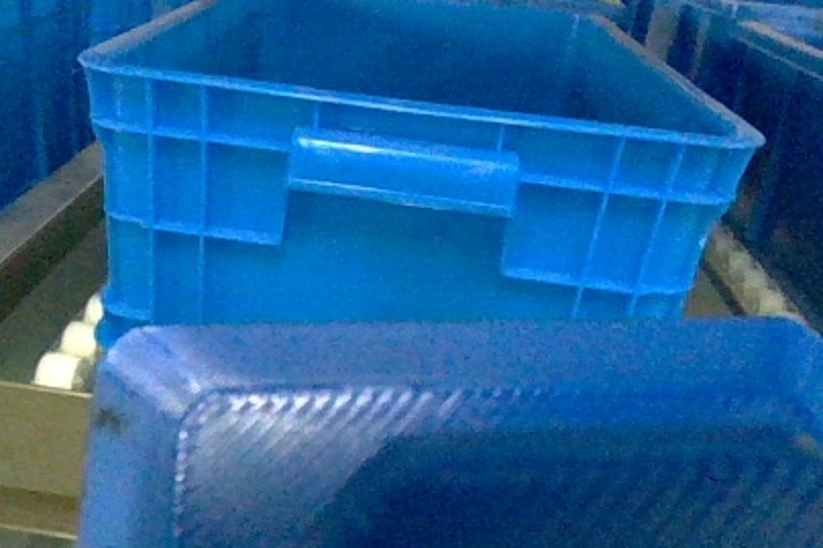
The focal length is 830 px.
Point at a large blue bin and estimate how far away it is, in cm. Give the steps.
Position in the image: (292, 153)
Opposite edges: (107, 162), (752, 131)
Apparent size = sqrt((752 - 107)^2 + (162 - 131)^2) = 646 px
True size ≈ 30.5 cm
Distance from the camera = focal length * true size / apparent size = 830 * 30.5 / 646 = 39.2 cm
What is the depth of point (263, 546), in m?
0.099
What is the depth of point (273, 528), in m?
0.100
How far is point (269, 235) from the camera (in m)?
0.410
